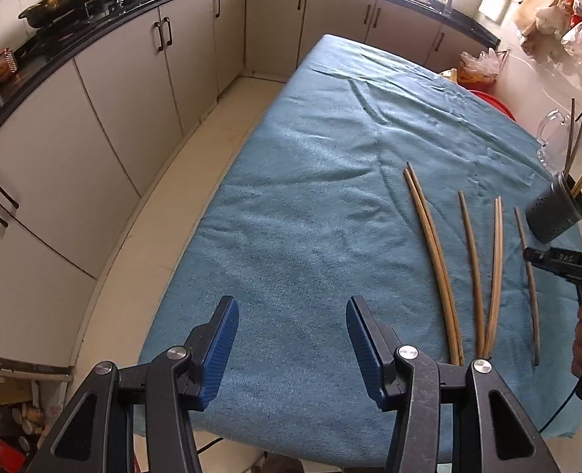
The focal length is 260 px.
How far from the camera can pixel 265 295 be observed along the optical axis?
19.8 centimetres

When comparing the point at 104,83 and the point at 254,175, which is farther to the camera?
the point at 104,83

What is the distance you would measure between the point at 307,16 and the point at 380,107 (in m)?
1.25

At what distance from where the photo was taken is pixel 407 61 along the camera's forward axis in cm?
45.5

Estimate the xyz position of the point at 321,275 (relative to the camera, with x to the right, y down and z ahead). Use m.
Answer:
(0.025, 0.032, 0.211)

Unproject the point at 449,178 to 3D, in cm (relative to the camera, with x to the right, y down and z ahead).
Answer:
(20.7, -7.5, 28.9)

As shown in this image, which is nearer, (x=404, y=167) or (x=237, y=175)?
(x=237, y=175)

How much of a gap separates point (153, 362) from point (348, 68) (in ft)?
1.59

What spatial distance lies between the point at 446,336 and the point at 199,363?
217 millimetres

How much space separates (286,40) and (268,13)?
21.0 centimetres

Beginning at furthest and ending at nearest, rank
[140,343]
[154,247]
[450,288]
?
[154,247] → [140,343] → [450,288]

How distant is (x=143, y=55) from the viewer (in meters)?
0.62

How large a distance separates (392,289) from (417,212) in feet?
0.32

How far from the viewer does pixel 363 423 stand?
0.509 feet

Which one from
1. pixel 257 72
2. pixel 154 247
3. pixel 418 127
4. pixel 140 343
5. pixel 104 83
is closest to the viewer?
pixel 418 127

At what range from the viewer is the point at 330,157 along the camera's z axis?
0.893ft

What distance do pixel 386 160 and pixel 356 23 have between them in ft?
4.31

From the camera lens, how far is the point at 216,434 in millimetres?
146

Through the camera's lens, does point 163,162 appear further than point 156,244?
Yes

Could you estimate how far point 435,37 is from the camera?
0.93 m

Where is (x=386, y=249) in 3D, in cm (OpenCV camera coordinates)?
(8.8, 1.2, 23.1)

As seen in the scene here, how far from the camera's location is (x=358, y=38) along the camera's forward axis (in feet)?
3.64

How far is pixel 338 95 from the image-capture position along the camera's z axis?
0.34 metres
